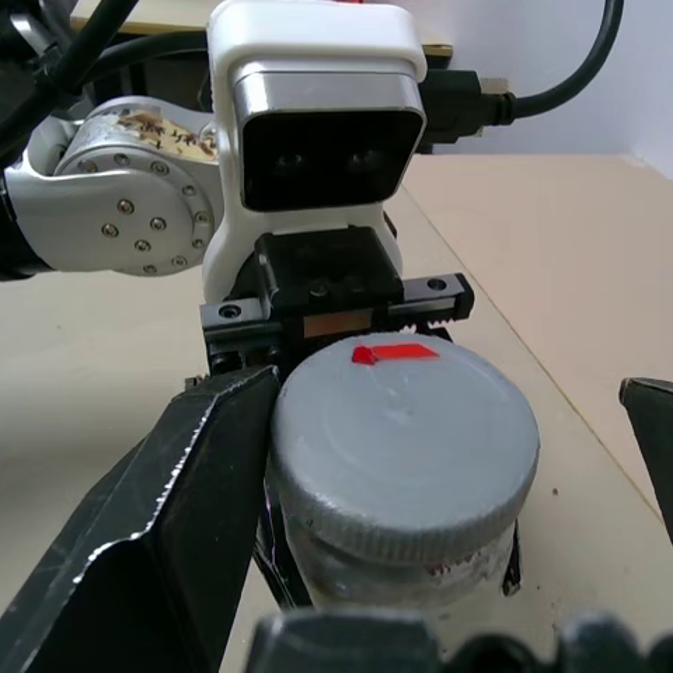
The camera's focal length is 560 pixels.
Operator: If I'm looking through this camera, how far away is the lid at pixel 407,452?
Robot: 8.9 cm.
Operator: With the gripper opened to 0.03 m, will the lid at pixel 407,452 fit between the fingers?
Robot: no
